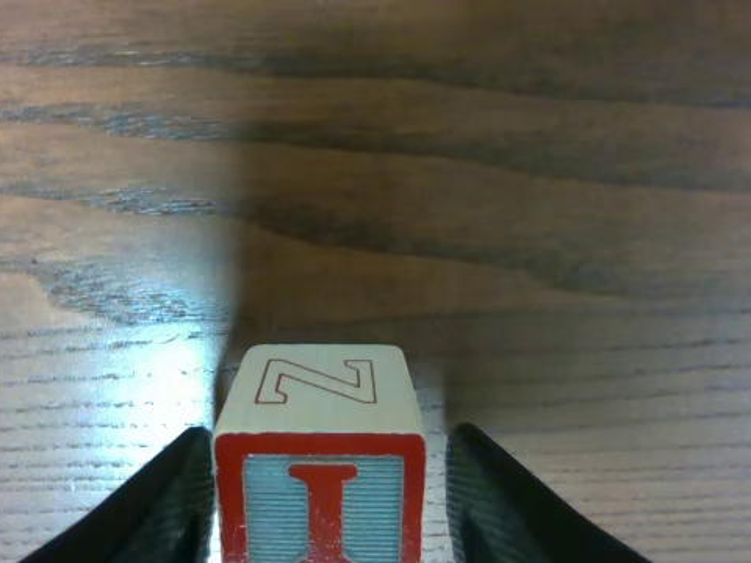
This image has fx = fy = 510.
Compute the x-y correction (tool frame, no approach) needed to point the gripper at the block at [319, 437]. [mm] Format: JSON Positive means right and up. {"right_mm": 0, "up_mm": 23}
